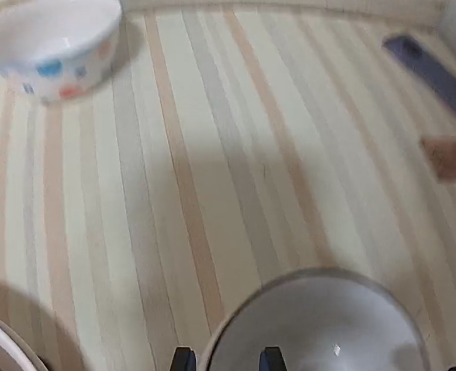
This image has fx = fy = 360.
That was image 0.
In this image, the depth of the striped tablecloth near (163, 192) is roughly 243 mm.
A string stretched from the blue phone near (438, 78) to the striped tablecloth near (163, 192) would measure 347 mm.
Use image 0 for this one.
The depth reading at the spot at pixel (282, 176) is 262 mm.
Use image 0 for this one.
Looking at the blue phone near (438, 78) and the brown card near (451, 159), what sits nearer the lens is the brown card.
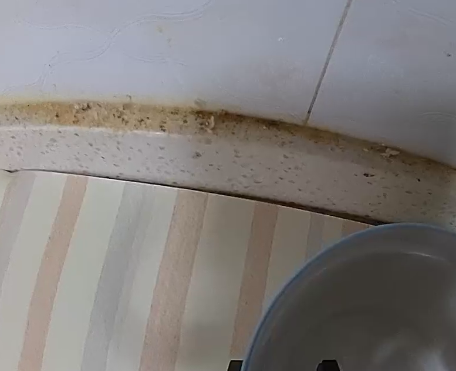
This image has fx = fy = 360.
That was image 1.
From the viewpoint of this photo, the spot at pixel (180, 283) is 159 mm away.
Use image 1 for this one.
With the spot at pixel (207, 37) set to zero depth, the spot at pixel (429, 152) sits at 23 mm.
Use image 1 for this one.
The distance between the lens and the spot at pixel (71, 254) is 166 mm.
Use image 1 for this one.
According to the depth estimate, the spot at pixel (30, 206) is 179 mm from the camera.
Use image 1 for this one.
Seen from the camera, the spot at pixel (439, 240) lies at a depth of 113 mm.
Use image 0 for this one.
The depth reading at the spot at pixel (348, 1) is 385 mm.
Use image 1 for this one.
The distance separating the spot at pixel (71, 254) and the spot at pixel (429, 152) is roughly 184 mm.
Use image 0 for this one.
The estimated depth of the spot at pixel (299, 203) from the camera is 253 mm.
